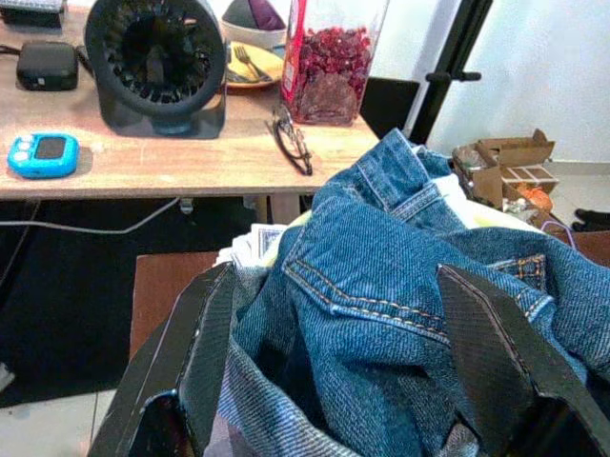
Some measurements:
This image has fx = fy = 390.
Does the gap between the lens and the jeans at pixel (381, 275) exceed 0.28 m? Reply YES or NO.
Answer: NO.
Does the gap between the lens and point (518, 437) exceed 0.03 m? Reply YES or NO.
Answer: YES.
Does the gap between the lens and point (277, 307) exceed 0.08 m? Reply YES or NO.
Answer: YES.
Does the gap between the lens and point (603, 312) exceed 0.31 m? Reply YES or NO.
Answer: NO.
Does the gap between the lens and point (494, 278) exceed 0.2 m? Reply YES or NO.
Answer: NO.
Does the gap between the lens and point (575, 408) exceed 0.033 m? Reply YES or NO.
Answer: YES.
